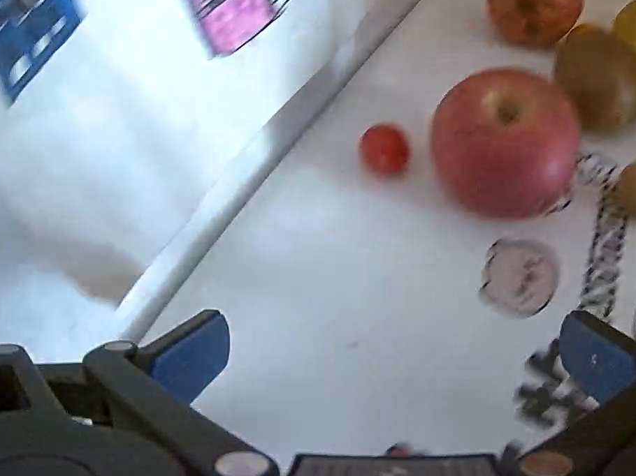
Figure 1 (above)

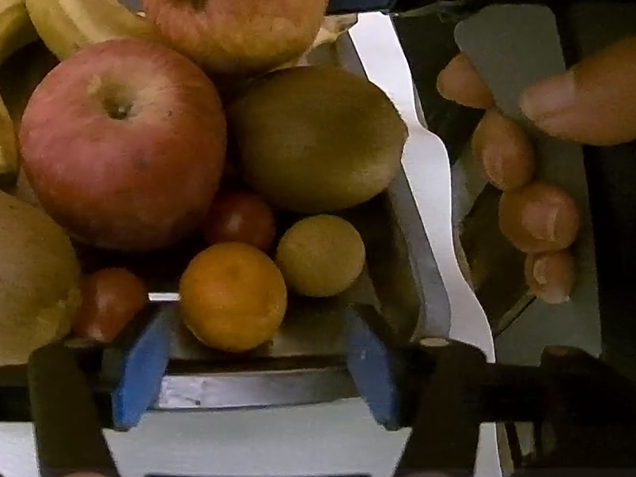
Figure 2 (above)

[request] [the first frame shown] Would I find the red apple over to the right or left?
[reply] right
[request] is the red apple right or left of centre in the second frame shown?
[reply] left
